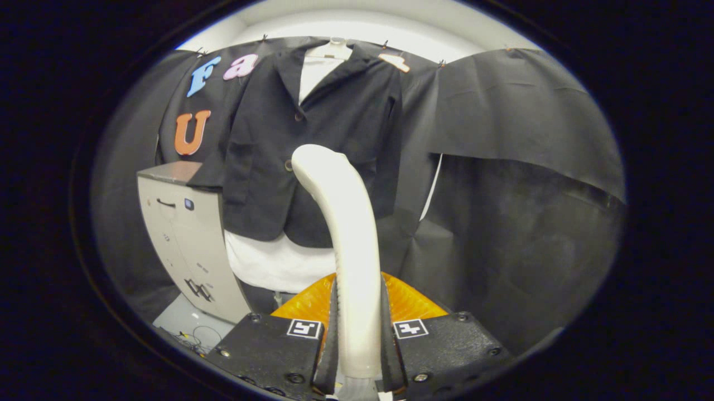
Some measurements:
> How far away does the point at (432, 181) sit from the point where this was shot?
0.939m.
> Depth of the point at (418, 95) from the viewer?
0.781m.
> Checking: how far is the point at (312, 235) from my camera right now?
0.397m.
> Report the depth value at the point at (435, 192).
0.926m.
